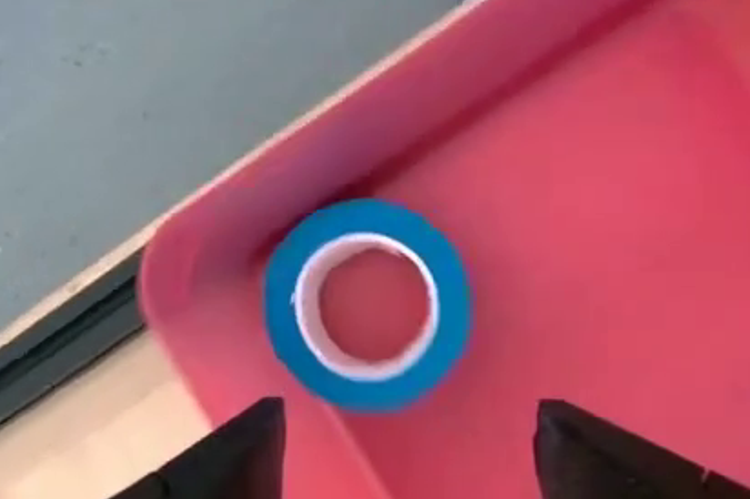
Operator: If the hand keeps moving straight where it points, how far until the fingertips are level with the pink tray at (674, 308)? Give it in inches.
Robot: Around 2.6 in to go.
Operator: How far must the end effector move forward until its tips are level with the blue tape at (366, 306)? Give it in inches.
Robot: 3.2 in or so.
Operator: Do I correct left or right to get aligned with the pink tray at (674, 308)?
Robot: It's right for the pink tray at (674, 308).
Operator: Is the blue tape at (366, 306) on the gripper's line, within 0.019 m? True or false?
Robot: true
